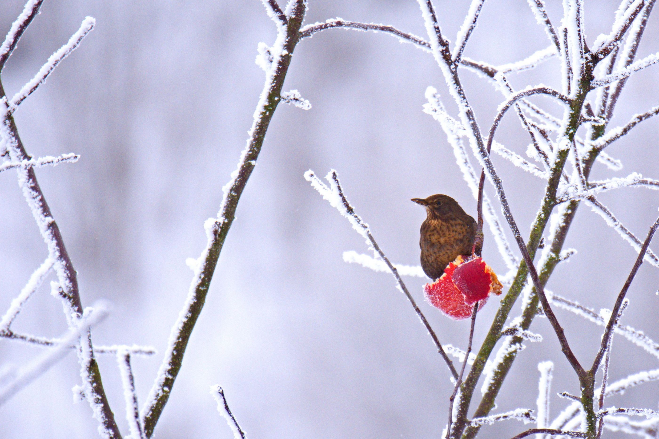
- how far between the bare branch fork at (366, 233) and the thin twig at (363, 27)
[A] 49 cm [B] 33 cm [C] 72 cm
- [B]
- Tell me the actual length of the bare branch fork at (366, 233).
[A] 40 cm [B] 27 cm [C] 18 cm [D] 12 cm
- [A]
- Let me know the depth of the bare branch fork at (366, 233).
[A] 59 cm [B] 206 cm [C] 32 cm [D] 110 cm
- [D]
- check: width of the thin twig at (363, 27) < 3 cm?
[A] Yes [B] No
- [A]
